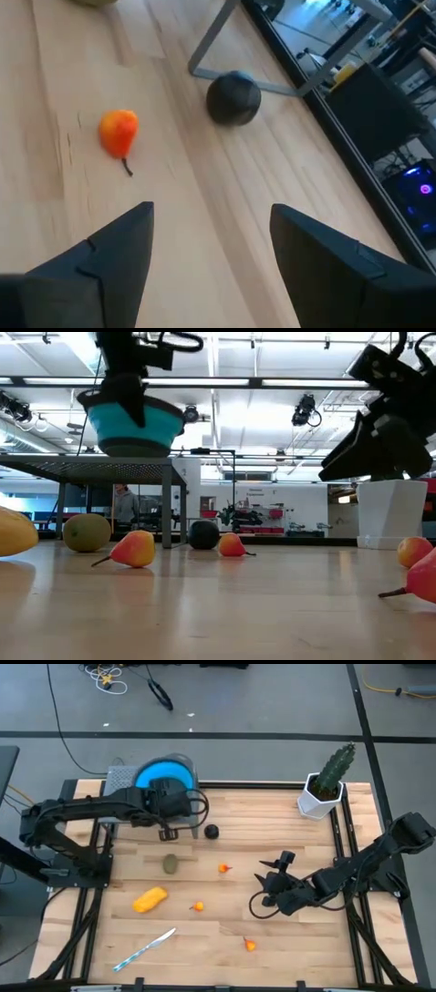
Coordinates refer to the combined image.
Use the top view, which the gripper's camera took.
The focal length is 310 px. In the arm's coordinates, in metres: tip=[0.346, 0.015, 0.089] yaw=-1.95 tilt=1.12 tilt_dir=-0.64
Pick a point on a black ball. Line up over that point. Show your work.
Black ball: at (232, 100)
Going straight down, the gripper lands at: (120, 293)
Error right in the image ≈ 0.077 m
Error up in the image ≈ 0.188 m
Image right, in the arm's axes = (cos(yaw), sin(yaw)) = (cos(-1.95), sin(-1.95)) = (-0.370, -0.929)
Image up, in the arm's axes = (-sin(yaw), cos(yaw)) = (0.929, -0.370)
Move = error right × image right + error up × image up = 0.077 × (-0.370, -0.929) + 0.188 × (0.929, -0.370) = (0.146, -0.141) m
Goal = tip + move = (0.346, 0.015) + (0.146, -0.141) = (0.492, -0.126) m
Length of the move = √(0.146² + (-0.141)²) = 0.203 m
Lined up before the move (within 0.02 m)? 0.203 ≥ 0.02, so no
